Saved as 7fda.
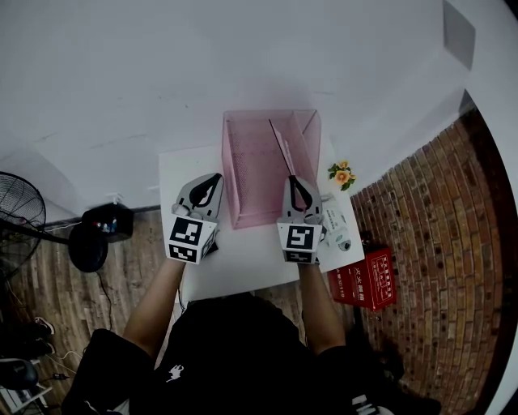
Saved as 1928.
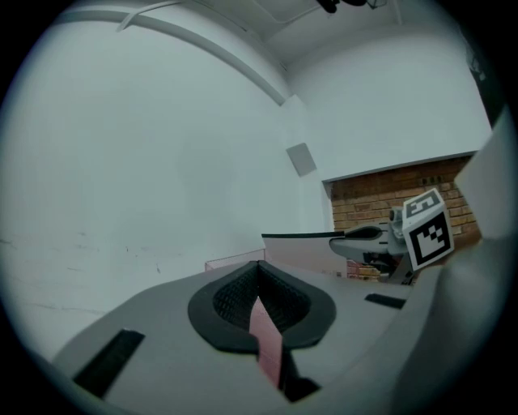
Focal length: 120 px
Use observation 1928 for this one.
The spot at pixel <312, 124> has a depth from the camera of 830 millimetres.
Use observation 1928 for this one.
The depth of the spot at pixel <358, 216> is 717 millimetres.
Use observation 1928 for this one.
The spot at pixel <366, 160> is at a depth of 589 millimetres.
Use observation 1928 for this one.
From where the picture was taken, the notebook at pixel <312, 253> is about 240 millimetres away.
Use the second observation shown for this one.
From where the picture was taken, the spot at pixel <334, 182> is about 852 millimetres away.
